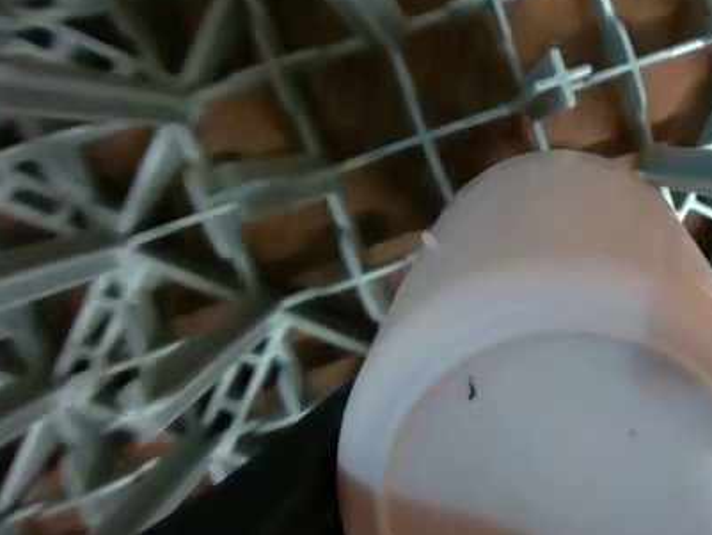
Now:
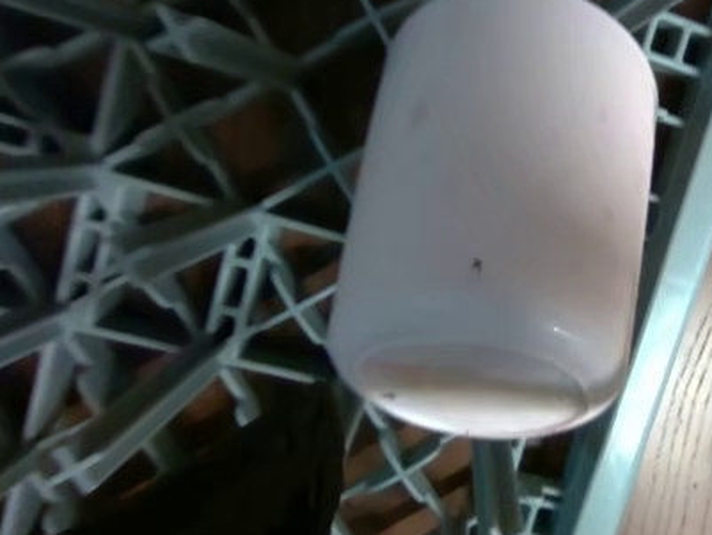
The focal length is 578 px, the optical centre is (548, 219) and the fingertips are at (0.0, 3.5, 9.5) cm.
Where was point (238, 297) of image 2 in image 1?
[241, 391]
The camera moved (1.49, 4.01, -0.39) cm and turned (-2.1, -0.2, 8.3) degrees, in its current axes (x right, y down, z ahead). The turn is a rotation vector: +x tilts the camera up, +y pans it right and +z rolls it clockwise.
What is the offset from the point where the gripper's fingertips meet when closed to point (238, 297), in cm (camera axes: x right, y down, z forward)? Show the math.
In image 1: (241, 391)
Lens distortion: small
With the camera's turn undone = (241, 391) rotated by (2.1, 0.2, -8.3) degrees = (273, 410)
Shift in y = 410 - 297 = 113 px
Pixels from centre = 410 - 219 = 191 px
Depth = (focal length · move down - pixels from centre · move ahead) / shift = (578 · 4.01 - 191 · (-0.39)) / 113 = (2317.78 - (-74.49)) / 113 = 2392.27 / 113 = 21.2 cm
Right of the camera = (x - centre x) · depth / focal length = (238 - 548) · 21.2 / 578 = -11.4 cm
Down from the camera = (y - centre y) · depth / focal length = (297 - 219) · 21.2 / 578 = 2.9 cm
Offset = (right, down, depth) - fingertips = (-11.4, 2.9, 21.2) - (0.0, 3.5, 9.5) = (-11.4, -0.6, 11.7) cm
Between the fingers? no
